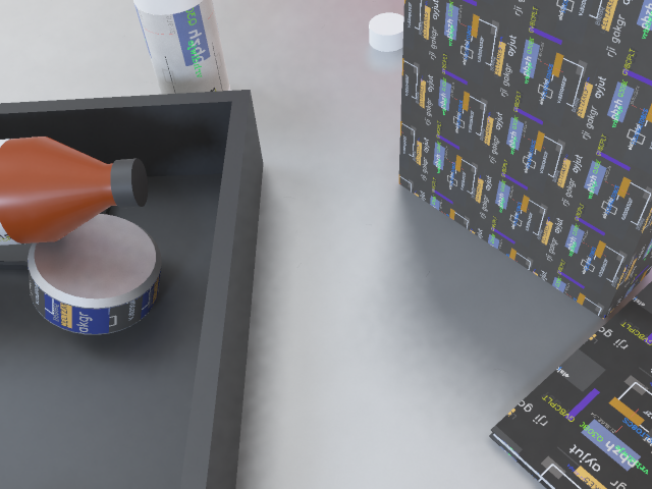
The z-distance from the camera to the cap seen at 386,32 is 0.64 metres.
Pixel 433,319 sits 0.47 metres from the camera.
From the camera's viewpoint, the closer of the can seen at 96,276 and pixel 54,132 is the can seen at 96,276.
